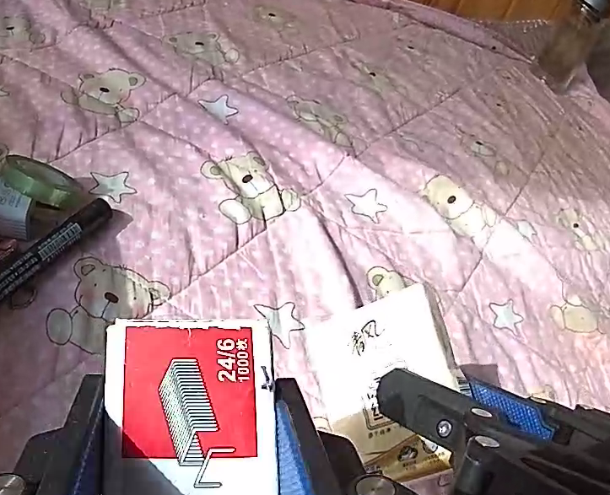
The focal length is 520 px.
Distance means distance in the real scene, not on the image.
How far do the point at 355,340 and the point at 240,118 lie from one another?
234 millimetres

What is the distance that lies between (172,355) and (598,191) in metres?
0.590

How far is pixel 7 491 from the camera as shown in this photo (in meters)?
0.068

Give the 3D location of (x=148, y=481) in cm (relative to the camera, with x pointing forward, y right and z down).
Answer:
(9.4, -3.0, 4.8)

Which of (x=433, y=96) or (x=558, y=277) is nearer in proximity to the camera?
(x=558, y=277)

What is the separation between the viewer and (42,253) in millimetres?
238

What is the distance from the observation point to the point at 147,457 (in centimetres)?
9.6

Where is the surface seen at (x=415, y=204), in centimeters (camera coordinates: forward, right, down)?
(36.7, 8.0, -3.0)

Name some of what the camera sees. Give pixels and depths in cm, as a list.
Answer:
- pink bear-print quilt (273, 156): 36.5 cm

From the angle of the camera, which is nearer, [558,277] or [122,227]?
[122,227]

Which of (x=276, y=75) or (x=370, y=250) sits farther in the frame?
(x=276, y=75)

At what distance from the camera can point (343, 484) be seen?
0.281 feet

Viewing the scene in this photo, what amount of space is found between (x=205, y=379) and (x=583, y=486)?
0.300 feet

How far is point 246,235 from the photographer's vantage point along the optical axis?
309 millimetres

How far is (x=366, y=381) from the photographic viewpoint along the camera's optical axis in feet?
0.638

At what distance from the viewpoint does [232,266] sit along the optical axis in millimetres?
290

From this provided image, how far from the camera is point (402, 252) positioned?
35.0 centimetres

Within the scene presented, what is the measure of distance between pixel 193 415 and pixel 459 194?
34.6 cm
